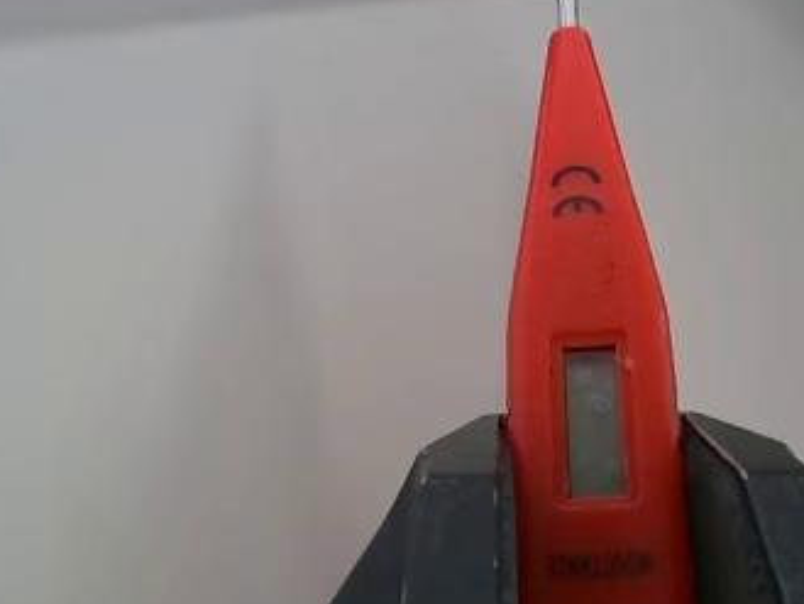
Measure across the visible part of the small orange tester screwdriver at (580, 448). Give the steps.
Actual size ≈ 1.5 cm
Opposite edges: (512, 451), (678, 446)
Apparent size = √((678 - 512)² + (451 - 446)²) = 166 px
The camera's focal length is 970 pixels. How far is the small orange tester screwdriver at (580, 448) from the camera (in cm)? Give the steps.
Distance = focal length × actual size / apparent size = 970 × 1.5 / 166 = 8.8 cm
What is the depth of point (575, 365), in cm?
9.1
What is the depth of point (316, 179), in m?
0.177
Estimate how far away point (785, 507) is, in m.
0.074
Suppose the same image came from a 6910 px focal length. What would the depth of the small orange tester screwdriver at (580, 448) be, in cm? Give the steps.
Distance = focal length × actual size / apparent size = 6910 × 1.5 / 166 = 62.4 cm
